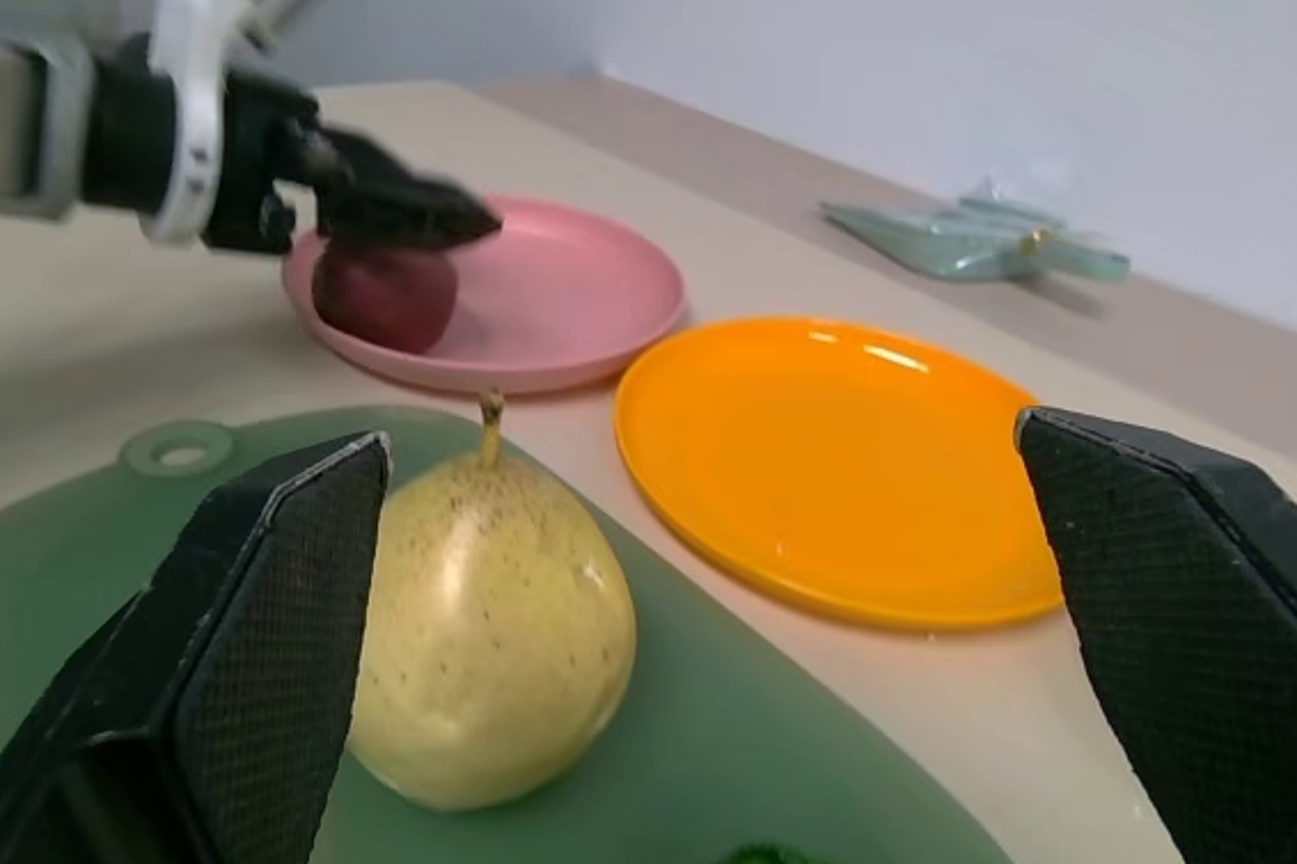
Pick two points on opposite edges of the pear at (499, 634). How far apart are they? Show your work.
Actual size ≈ 7.8 cm
Edge pixels: (475, 808), (525, 461)
Apparent size = √((525 - 475)² + (808 - 461)²) = 351 px
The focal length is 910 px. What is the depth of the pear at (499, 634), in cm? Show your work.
Depth = focal length · actual size / apparent size = 910 · 7.8 / 351 = 20.2 cm
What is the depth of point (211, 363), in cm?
38.1
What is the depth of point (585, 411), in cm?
38.9
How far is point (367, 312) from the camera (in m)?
0.378
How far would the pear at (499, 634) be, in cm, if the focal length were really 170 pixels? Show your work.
Depth = focal length · actual size / apparent size = 170 · 7.8 / 351 = 3.8 cm
